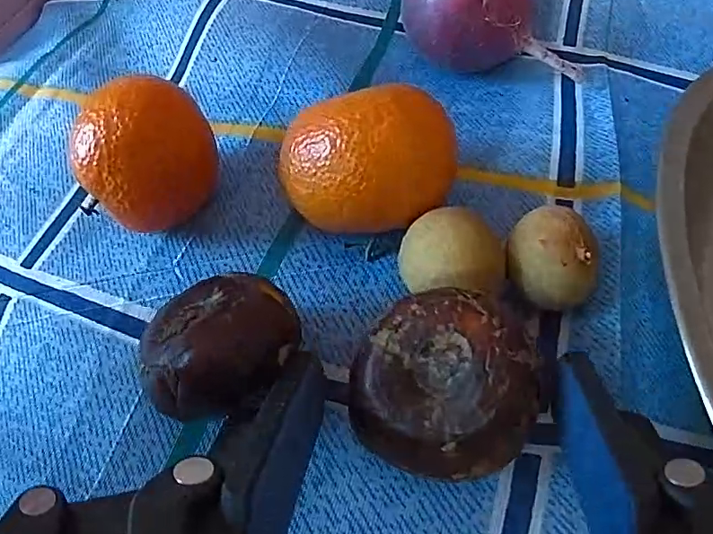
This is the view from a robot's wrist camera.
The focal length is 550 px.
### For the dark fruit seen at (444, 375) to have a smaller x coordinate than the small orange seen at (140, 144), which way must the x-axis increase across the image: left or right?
Left

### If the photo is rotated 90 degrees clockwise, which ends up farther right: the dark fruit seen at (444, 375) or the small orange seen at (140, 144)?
The small orange

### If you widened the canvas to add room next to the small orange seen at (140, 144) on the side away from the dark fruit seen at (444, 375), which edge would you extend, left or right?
Left

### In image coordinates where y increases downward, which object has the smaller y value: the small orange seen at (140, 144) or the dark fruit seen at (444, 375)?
The small orange

